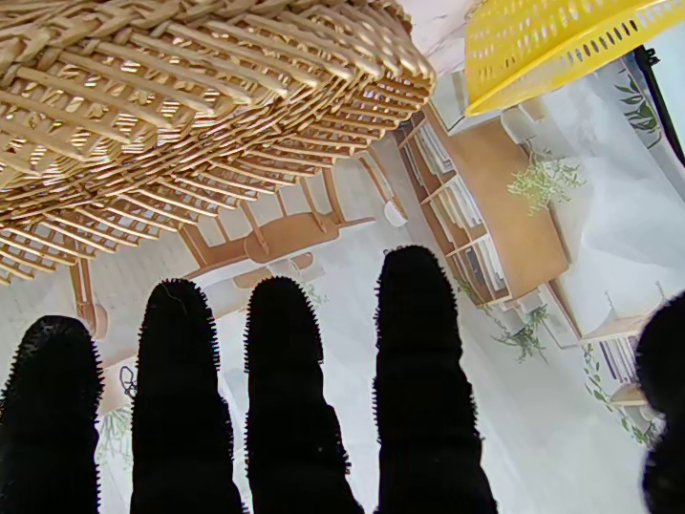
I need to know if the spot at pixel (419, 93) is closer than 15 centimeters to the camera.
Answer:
no
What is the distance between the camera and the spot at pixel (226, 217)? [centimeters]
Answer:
Maybe 75 centimeters.
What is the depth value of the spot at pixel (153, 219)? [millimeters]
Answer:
I'd estimate 375 millimeters.
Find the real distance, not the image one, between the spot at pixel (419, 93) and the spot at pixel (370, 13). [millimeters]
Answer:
The distance is about 75 millimeters.
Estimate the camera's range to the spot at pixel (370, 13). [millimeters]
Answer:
I'd say 234 millimeters.
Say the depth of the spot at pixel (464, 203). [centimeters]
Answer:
Around 105 centimeters.
